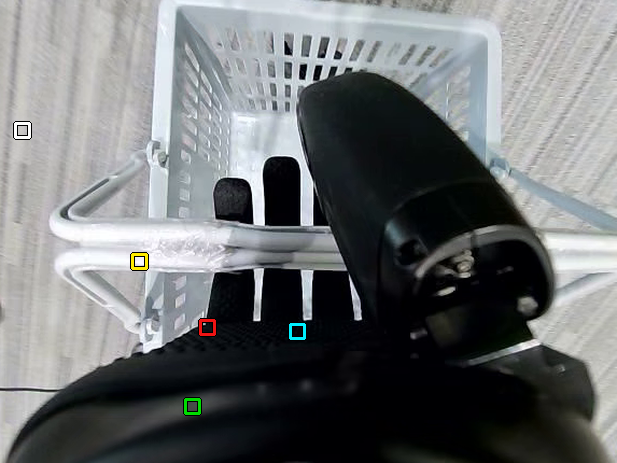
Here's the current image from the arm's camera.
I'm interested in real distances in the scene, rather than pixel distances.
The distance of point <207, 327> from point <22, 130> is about 79 cm.
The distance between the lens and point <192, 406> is 5 cm.
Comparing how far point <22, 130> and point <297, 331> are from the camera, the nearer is point <297, 331>.
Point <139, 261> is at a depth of 10 cm.
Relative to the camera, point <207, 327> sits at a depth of 8 cm.
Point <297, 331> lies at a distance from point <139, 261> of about 6 cm.
